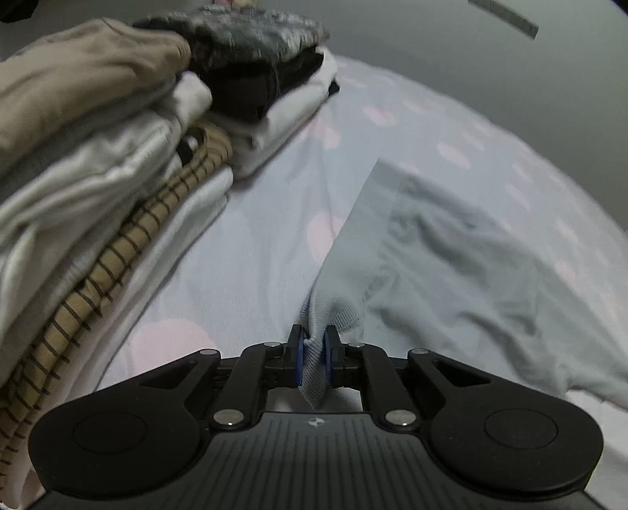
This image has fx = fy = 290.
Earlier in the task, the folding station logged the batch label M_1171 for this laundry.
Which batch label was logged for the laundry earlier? Batch label M_1171
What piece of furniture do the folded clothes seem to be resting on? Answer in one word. Bed
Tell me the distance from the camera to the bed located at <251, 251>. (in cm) 23
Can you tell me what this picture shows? A black two-fingered gripper pinches the edge of a grey piece of fabric, with stacks of folded clothes to the left.
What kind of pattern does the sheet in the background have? It has pale pink spots scattered over a light grey background.
